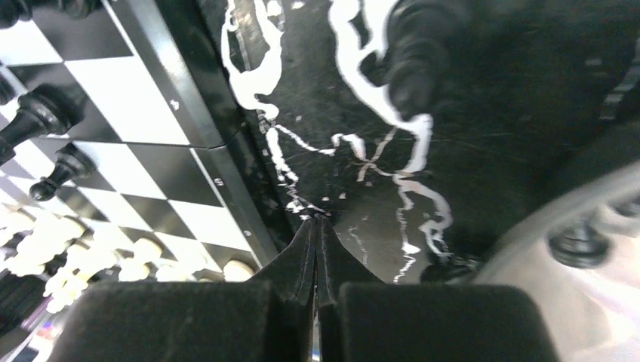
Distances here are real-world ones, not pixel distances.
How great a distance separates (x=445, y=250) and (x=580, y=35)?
0.288 feet

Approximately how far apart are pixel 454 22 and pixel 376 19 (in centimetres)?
1.8

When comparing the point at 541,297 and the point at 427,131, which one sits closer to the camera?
the point at 427,131

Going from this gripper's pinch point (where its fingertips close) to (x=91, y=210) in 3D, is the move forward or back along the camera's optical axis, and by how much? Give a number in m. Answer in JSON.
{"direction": "forward", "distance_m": 0.037}

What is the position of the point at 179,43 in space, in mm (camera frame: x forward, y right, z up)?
(88, -39, 38)

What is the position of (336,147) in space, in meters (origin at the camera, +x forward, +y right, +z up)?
(0.113, 0.005, 0.013)

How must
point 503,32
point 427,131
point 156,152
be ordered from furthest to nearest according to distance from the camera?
point 156,152
point 427,131
point 503,32

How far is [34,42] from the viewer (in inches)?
3.96

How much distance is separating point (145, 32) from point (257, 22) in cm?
2.9

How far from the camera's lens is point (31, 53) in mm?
105

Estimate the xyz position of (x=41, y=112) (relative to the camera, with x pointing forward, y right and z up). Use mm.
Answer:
(117, -101, 26)

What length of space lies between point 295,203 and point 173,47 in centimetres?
7.9

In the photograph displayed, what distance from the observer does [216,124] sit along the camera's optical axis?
0.343ft

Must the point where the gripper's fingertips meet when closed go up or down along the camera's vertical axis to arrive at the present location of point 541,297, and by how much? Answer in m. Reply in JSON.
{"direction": "down", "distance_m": 0.024}

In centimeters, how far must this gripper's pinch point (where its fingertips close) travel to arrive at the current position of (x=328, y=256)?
5.1

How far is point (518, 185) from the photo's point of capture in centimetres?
9.9

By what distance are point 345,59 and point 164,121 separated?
0.063 metres

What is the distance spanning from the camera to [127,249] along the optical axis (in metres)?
0.216

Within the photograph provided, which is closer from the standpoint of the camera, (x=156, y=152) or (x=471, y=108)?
(x=471, y=108)

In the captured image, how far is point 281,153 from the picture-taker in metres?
0.125

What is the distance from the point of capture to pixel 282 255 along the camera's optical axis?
9.9cm

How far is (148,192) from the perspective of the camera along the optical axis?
0.148 m

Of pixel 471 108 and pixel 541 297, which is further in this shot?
pixel 541 297

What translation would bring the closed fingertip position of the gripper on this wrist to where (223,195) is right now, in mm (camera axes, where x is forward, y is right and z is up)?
(-20, -37, 15)

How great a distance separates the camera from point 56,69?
0.106 m

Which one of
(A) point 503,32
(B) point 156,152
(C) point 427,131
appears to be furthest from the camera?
(B) point 156,152
